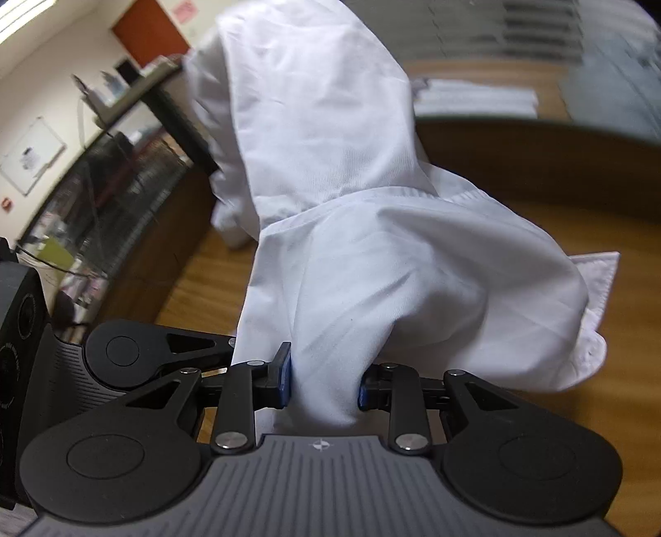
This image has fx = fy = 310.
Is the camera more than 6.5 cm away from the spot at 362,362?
yes
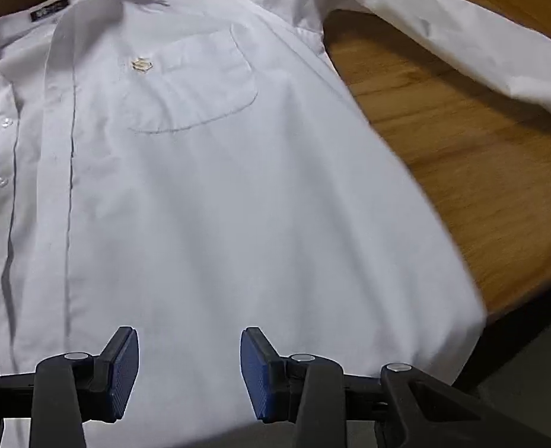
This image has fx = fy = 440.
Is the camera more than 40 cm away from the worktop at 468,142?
no
